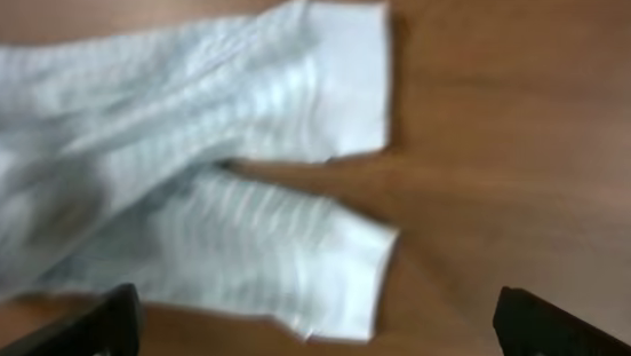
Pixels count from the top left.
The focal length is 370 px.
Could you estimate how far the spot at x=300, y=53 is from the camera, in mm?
182 millimetres.
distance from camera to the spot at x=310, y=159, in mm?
Around 193 millimetres.
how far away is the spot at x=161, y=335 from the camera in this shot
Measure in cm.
24.3 centimetres.
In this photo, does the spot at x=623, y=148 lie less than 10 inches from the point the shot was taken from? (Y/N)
Y
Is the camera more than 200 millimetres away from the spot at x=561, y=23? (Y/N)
N
